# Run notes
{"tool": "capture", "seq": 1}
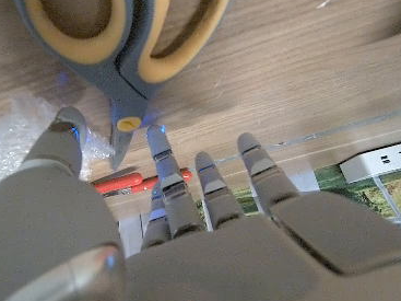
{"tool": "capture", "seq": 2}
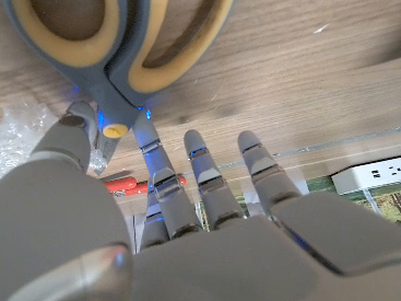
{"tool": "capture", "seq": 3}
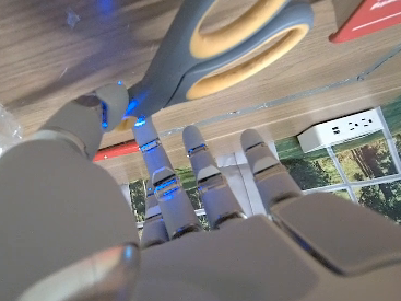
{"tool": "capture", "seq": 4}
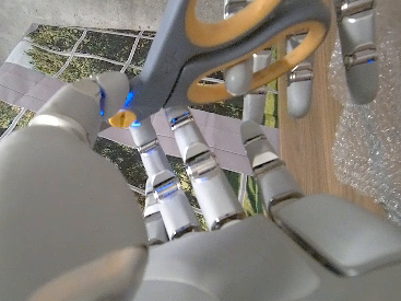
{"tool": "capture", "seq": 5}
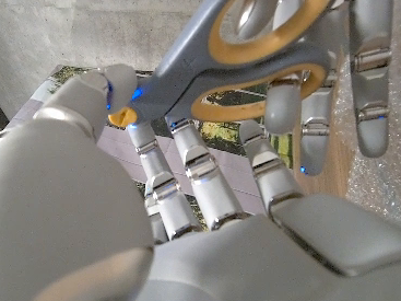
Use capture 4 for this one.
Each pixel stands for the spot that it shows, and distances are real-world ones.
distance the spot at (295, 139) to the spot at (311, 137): 7 cm.
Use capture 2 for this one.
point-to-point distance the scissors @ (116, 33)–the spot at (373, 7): 13 cm.
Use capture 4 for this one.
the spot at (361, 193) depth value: 34 cm.
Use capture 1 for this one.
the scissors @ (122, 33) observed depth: 10 cm.
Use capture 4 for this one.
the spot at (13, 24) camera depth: 94 cm.
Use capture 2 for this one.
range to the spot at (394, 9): 16 cm.
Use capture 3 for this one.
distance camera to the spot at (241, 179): 63 cm.
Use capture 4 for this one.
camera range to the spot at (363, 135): 35 cm.
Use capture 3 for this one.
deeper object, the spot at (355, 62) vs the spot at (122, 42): The spot at (355, 62).
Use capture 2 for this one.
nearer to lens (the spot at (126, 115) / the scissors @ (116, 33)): The scissors @ (116, 33).
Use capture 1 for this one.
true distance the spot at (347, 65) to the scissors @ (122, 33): 19 cm.
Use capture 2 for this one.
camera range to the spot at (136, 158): 25 cm.
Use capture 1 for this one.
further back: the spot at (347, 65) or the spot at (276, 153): The spot at (276, 153).
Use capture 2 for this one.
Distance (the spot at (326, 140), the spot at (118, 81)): 32 cm.
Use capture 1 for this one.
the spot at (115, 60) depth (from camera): 12 cm.
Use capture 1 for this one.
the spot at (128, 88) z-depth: 13 cm.
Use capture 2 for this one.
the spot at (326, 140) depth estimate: 37 cm.
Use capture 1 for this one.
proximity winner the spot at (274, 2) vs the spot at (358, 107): The spot at (274, 2).
